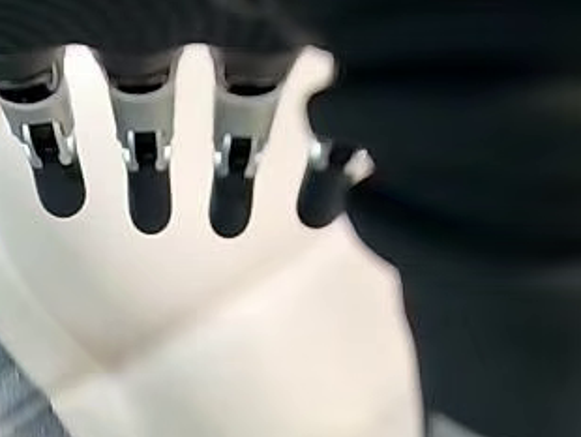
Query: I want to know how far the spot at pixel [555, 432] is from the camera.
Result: 2.9 inches
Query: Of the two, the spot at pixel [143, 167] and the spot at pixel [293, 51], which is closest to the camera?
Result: the spot at pixel [293, 51]
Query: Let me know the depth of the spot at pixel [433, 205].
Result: 2.8 inches
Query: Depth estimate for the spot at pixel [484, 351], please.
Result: 2.9 inches
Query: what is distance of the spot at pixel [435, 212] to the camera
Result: 2.8 inches
